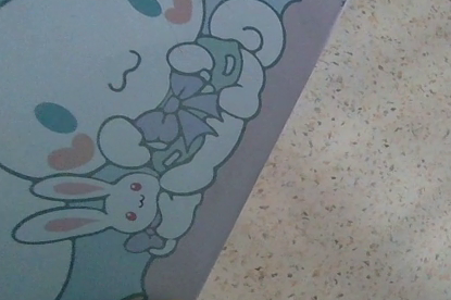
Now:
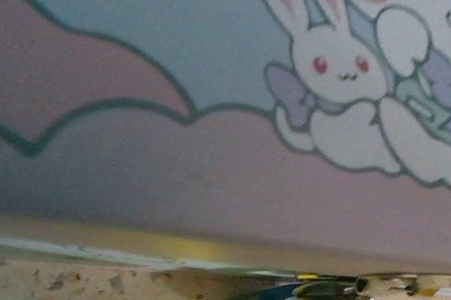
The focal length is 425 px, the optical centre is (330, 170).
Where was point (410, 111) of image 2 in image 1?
moved
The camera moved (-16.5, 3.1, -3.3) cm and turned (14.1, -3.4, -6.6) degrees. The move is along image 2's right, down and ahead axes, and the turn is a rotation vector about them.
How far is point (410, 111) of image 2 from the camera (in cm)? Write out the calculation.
In image 1: it moved, so can't triangulate
Depth ≈ 5.8 cm
